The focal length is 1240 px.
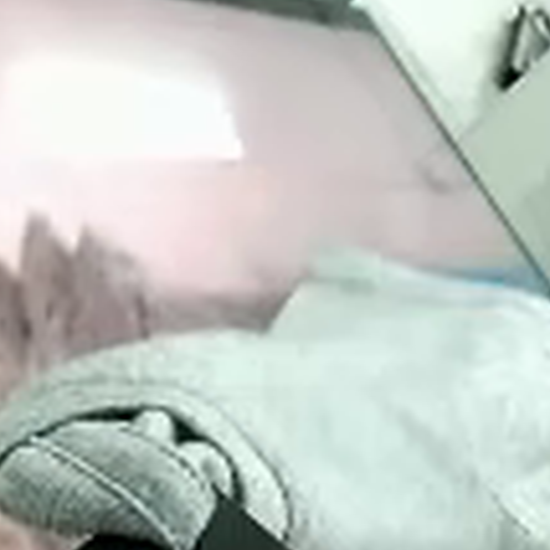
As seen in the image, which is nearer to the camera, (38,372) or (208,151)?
(38,372)

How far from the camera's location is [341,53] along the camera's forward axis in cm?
142.0

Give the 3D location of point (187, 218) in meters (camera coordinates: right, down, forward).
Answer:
(-0.074, -0.048, 1.050)

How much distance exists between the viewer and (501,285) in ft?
4.298

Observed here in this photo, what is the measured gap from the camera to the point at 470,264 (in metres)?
1.296

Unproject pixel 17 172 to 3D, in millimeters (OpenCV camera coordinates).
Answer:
(-198, -79, 944)

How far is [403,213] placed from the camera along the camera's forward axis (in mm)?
1279

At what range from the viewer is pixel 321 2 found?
4.857ft

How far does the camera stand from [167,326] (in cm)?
94.4

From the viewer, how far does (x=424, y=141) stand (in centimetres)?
141.1

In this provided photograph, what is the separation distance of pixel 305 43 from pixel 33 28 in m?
0.395

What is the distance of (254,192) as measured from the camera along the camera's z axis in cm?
113.9

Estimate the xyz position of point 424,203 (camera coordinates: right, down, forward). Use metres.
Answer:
(0.156, -0.075, 1.322)

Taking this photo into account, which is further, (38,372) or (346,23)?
(346,23)

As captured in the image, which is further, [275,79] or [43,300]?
[275,79]

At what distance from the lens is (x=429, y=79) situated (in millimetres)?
1521

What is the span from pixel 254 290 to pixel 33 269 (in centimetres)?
22.1

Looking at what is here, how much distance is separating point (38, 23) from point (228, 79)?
0.218 m

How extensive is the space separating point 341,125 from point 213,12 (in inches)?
7.01

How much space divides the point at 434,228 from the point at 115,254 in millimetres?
445

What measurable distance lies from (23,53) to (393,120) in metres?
0.489
